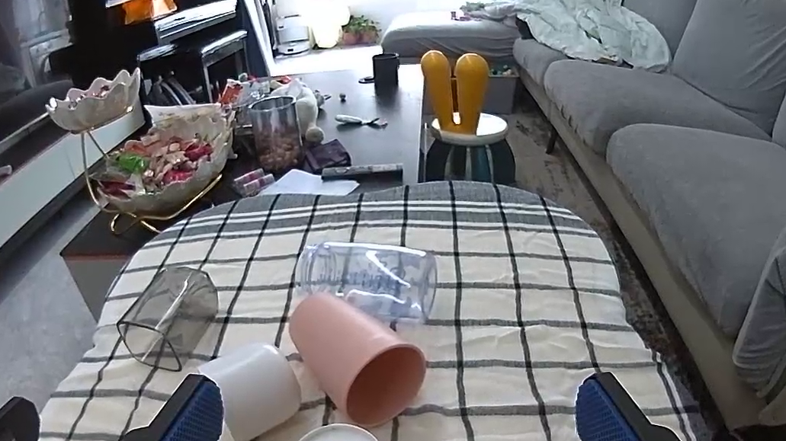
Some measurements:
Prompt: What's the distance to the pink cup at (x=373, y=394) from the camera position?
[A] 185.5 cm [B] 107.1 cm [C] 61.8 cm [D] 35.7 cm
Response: D

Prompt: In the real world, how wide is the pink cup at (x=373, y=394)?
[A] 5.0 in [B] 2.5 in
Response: B

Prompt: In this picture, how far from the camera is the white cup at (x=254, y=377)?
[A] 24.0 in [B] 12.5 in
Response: B

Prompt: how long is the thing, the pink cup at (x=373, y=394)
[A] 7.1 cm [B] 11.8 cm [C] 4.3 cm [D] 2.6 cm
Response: B

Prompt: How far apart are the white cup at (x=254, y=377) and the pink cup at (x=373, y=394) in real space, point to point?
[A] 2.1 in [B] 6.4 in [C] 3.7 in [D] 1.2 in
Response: C

